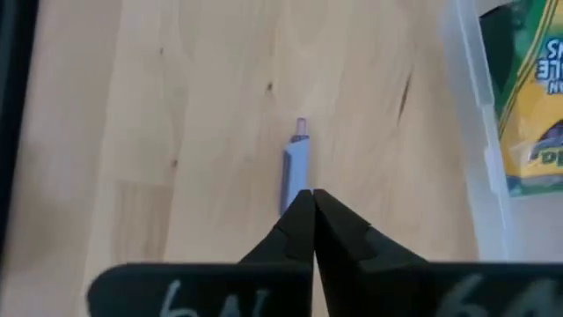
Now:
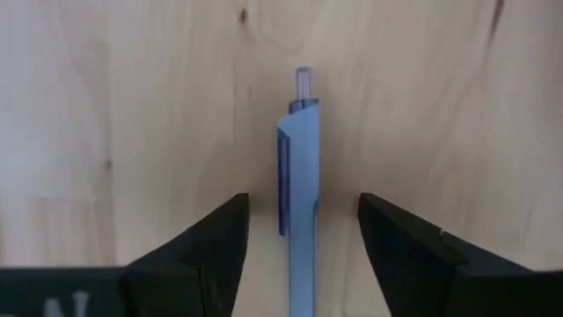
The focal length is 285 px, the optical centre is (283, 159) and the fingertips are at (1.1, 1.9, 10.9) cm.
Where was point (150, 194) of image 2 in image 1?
[199, 185]
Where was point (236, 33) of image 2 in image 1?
[264, 96]
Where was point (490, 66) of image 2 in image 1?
[399, 131]
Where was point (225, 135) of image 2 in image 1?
[250, 152]
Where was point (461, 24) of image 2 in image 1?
[384, 107]
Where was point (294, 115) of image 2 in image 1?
[294, 144]
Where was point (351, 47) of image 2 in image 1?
[328, 110]
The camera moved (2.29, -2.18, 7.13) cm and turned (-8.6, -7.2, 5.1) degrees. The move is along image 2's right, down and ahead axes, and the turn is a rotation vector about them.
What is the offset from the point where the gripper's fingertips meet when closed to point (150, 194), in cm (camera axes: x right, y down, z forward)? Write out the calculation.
Match in image 1: (199, 185)
Lens distortion: small
Without the rotation = (199, 185) rotated by (8.6, 7.2, -5.1) degrees = (238, 148)
Parallax in x = 238 − 150 = 88 px
Pixels from centre = 238 − 283 = -45 px
Depth = (focal length × move right − pixels from centre × move ahead) / parallax = (285 × 2.29 − (-45) × 7.13) / 88 = (652.65 − (-320.85)) / 88 = 973.5 / 88 = 11.1 cm
Right of the camera = (x − centre x) × depth / focal length = (150 − 283) × 11.1 / 285 = -5.2 cm
Down from the camera = (y − centre y) × depth / focal length = (194 − 159) × 11.1 / 285 = 1.4 cm
Offset = (right, down, depth) − fingertips = (-5.2, 1.4, 11.1) − (1.1, 1.9, 10.9) = (-6.3, -0.5, 0.2) cm
Between the fingers? no
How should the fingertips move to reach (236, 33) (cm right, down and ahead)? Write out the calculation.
Match in image 1: (264, 96)
Lens distortion: small
Without the rotation = (264, 96) rotated by (8.6, 7.2, -5.1) degrees = (292, 50)
Parallax in x = 292 − 236 = 56 px
Pixels from centre = 292 − 283 = 9 px
Depth = (focal length × move right − pixels from centre × move ahead) / parallax = (285 × 2.29 − 9 × 7.13) / 56 = (652.65 − 64.17) / 56 = 588.48 / 56 = 10.5 cm
Right of the camera = (x − centre x) × depth / focal length = (236 − 283) × 10.5 / 285 = -1.7 cm
Down from the camera = (y − centre y) × depth / focal length = (33 − 159) × 10.5 / 285 = -4.6 cm
Offset = (right, down, depth) − fingertips = (-1.7, -4.6, 10.5) − (1.1, 1.9, 10.9) = (-2.8, -6.5, -0.4) cm
Between the fingers? no
